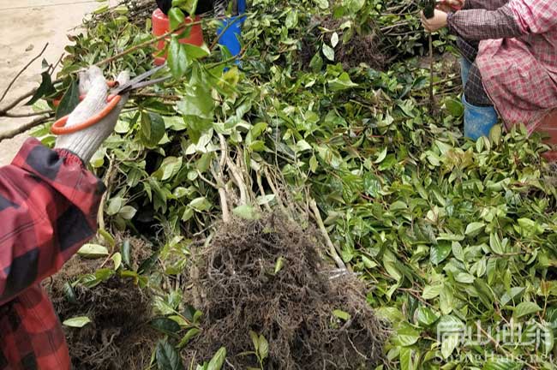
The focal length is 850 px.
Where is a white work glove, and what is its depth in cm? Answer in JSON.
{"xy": [89, 110], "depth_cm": 124.4}
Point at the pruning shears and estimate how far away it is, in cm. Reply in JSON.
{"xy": [110, 100], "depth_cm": 126.4}
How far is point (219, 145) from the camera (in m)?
1.732
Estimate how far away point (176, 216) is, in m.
1.671
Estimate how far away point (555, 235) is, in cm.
165.8
